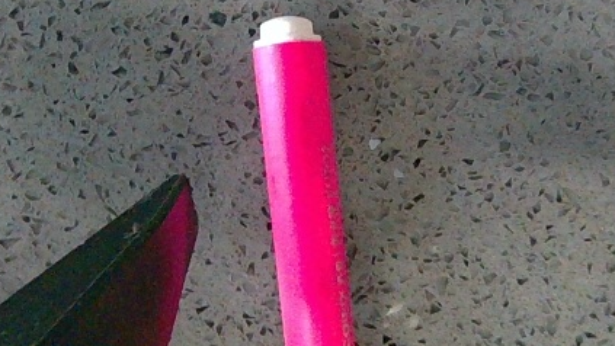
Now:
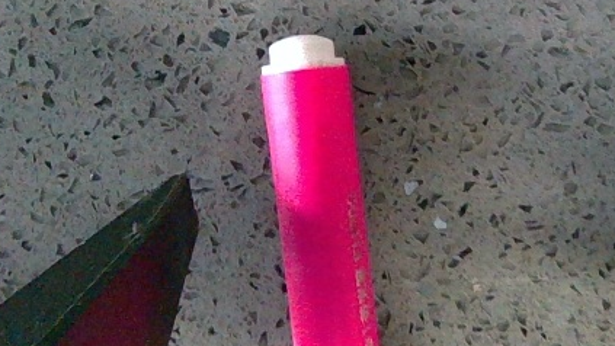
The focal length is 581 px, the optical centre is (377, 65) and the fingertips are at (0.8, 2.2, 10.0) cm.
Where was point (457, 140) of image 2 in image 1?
[412, 106]
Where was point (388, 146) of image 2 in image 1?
[356, 109]
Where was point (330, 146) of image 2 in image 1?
[309, 108]
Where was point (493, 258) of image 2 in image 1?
[441, 202]
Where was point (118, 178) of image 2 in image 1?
[131, 133]
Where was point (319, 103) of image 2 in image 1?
[299, 72]
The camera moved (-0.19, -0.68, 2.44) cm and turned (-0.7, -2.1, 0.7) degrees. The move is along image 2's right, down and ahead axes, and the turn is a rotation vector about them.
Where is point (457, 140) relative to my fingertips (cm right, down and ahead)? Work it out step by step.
In image 1: (412, 106)
Lens distortion: small
With the camera's turn undone = (412, 106) rotated by (0.7, 2.1, -0.7) degrees = (434, 98)
Disparity in y = 98 - 140 = -42 px
Pixels from centre = 98 - 65 = 33 px
Depth = (focal length · move down - pixels from centre · move ahead) / disparity = (581 · (-0.68) - 33 · 2.44) / (-42) = (-395.08 - 80.52) / (-42) = -475.6 / (-42) = 11.3 cm
Right of the camera = (x - centre x) · depth / focal length = (457 - 377) · 11.3 / 581 = 1.6 cm
Down from the camera = (y - centre y) · depth / focal length = (140 - 65) · 11.3 / 581 = 1.5 cm
Offset = (right, down, depth) - fingertips = (1.6, 1.5, 11.3) - (0.8, 2.2, 10.0) = (0.8, -0.7, 1.3) cm
Is that point where the fingertips would close? maybe
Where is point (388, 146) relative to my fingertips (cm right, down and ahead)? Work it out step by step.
In image 1: (356, 109)
Lens distortion: small
With the camera's turn undone = (356, 109) rotated by (0.7, 2.1, -0.7) degrees = (378, 102)
Disparity in y = 102 - 146 = -44 px
Pixels from centre = 102 - 65 = 37 px
Depth = (focal length · move down - pixels from centre · move ahead) / disparity = (581 · (-0.68) - 37 · 2.44) / (-44) = (-395.08 - 90.28) / (-44) = -485.36 / (-44) = 11.0 cm
Right of the camera = (x - centre x) · depth / focal length = (388 - 377) · 11.0 / 581 = 0.2 cm
Down from the camera = (y - centre y) · depth / focal length = (146 - 65) · 11.0 / 581 = 1.5 cm
Offset = (right, down, depth) - fingertips = (0.2, 1.5, 11.0) - (0.8, 2.2, 10.0) = (-0.6, -0.7, 1.0) cm
Is that point where the fingertips would close? maybe
